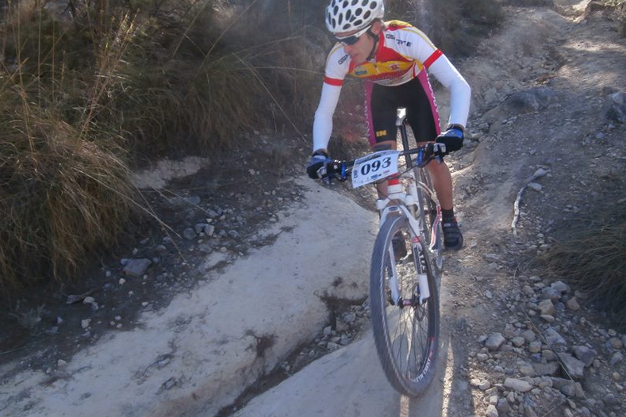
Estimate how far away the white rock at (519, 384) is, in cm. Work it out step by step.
Opposite edges: (503, 382), (532, 388)
Physical size ≈ 15.0 cm
Size in the image = √((532 - 503)² + (388 - 382)²) = 30 px
Focal length ≈ 540 px
Distance from the camera = focal length × physical size / size in the image = 540 × 15.0 / 30 = 270.0 cm
